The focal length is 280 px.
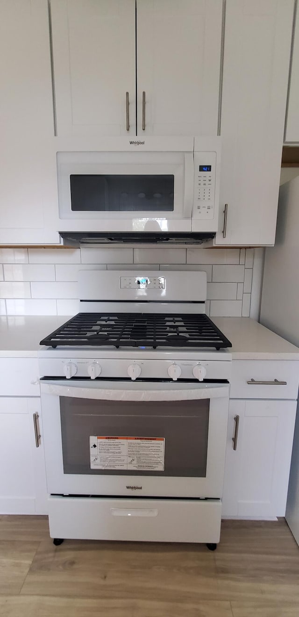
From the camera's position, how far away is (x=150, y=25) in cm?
120

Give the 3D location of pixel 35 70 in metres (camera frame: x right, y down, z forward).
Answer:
(-0.50, -1.04, 1.24)

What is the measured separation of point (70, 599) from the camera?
3.42ft

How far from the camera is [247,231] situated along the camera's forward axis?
1348 mm

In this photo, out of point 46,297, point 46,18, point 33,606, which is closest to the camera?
point 33,606

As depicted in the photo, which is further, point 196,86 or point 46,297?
point 46,297

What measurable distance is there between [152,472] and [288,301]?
0.98m

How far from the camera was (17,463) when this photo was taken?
1.26 m

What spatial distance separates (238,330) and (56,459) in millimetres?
1005

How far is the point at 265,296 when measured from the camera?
1.62 metres

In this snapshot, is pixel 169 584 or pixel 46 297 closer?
pixel 169 584

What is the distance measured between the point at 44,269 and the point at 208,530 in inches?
59.7

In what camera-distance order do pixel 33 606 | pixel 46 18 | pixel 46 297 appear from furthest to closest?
pixel 46 297 → pixel 46 18 → pixel 33 606

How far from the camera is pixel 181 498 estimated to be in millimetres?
1164

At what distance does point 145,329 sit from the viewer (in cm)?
128

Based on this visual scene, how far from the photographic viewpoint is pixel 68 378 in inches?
42.9

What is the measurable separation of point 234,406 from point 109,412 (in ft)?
1.71

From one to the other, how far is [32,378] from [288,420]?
3.59 ft

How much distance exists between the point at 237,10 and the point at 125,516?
84.5 inches

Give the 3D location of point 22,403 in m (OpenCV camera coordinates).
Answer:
(-0.54, 0.41, 1.22)

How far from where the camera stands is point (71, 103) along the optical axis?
1253 millimetres

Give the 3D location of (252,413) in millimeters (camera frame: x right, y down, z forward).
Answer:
(439, 446, 1209)
